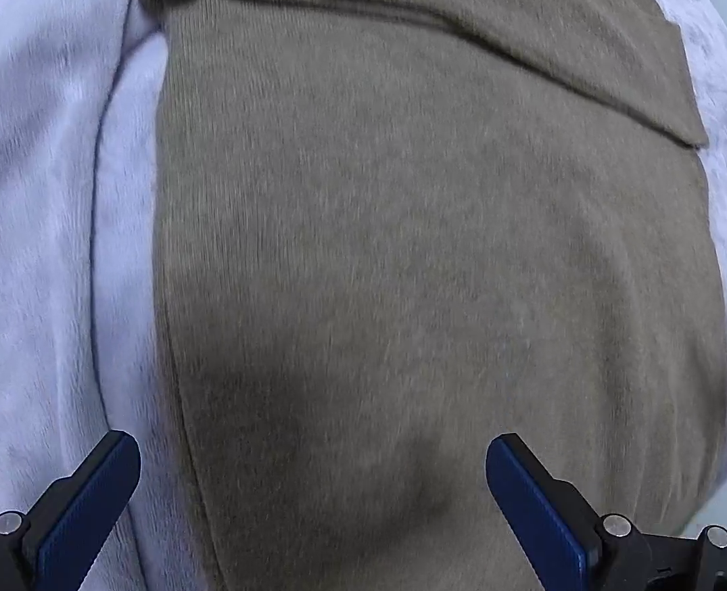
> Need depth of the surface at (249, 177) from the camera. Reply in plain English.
Close to 13.9 centimeters.
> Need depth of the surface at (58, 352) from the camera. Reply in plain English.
Close to 11.9 centimeters.
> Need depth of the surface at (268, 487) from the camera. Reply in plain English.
Close to 13.6 centimeters.
